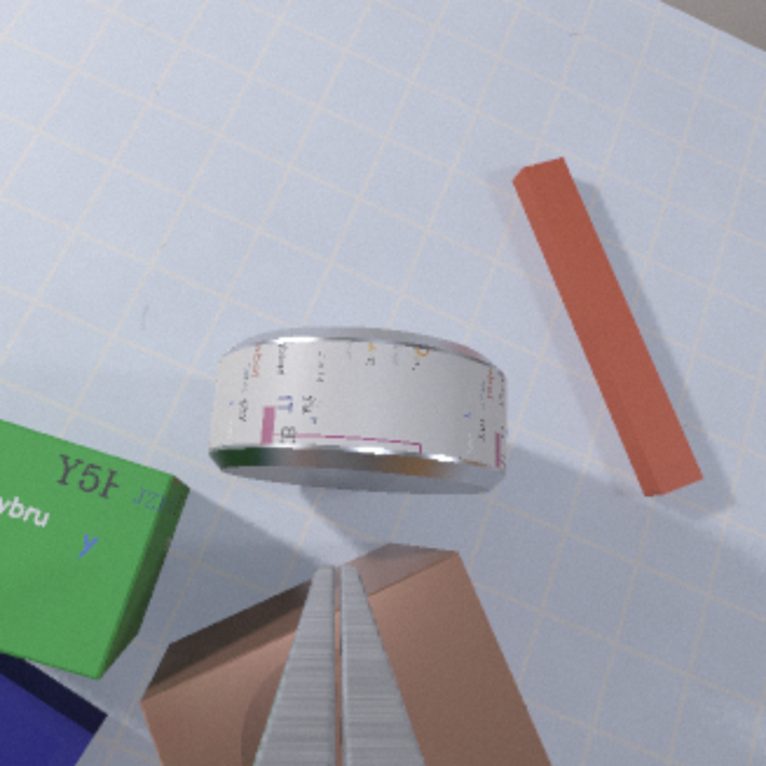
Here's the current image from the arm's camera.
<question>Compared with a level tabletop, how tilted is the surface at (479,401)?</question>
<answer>35 degrees</answer>
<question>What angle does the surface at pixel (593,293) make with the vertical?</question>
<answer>89 degrees</answer>
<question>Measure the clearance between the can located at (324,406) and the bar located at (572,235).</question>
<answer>6.6 centimetres</answer>
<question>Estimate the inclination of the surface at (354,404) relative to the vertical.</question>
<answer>79 degrees</answer>
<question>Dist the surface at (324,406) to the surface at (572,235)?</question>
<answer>15.3 centimetres</answer>
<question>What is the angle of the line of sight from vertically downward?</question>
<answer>18 degrees</answer>
